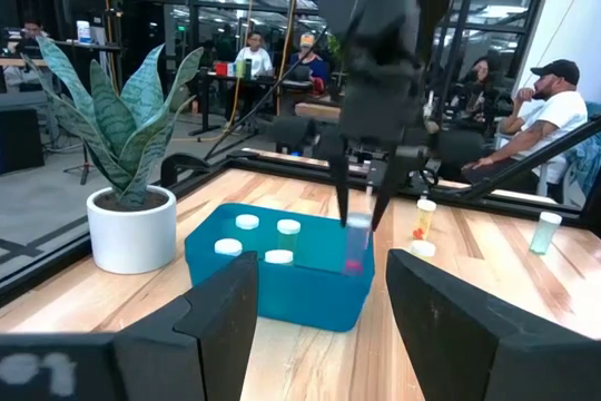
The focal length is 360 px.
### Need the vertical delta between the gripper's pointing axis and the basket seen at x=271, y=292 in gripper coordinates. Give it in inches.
down by 5.6

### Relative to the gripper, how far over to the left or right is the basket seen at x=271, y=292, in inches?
left by 1.3

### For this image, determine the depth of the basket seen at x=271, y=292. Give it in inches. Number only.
13.7

